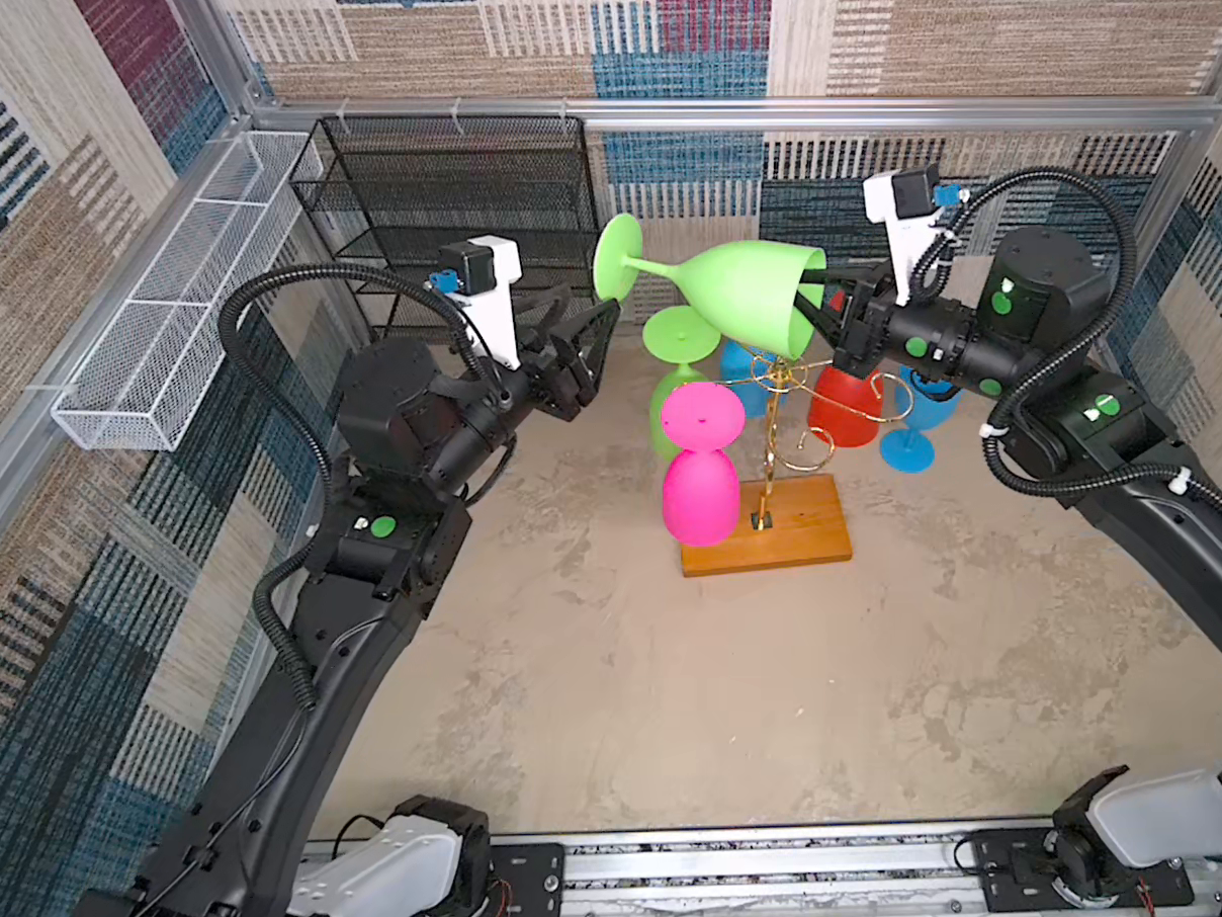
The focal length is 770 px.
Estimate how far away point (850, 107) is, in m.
0.98
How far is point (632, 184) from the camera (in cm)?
107.0
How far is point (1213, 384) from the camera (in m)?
1.01
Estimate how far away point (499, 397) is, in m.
0.56
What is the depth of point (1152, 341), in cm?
114.1
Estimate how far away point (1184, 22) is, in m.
0.90
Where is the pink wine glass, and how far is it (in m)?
(703, 418), 0.685 m
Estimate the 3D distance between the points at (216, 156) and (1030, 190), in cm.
104.5
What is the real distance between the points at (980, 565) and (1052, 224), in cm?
52.6
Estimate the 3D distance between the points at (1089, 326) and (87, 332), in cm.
82.4
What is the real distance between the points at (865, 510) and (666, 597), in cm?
28.8
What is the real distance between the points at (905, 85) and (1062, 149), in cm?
25.0
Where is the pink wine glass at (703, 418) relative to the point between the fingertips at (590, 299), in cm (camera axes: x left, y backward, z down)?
-9.5, -4.3, 10.1
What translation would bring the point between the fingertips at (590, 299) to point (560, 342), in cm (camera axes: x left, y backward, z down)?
0.9, 8.0, 4.3
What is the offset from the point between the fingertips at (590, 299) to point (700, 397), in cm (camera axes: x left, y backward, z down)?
-9.2, -6.2, 8.2
